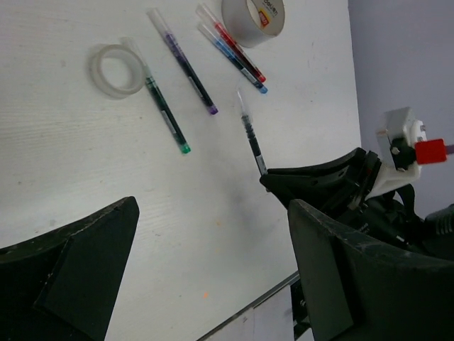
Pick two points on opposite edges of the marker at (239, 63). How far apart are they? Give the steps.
True span ≈ 13.8 cm
Edges: (200, 23), (266, 90)
Span in the image = sqrt((266 - 200)^2 + (90 - 23)^2) = 94 px
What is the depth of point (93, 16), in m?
0.279
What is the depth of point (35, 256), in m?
0.072
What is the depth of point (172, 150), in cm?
33.9
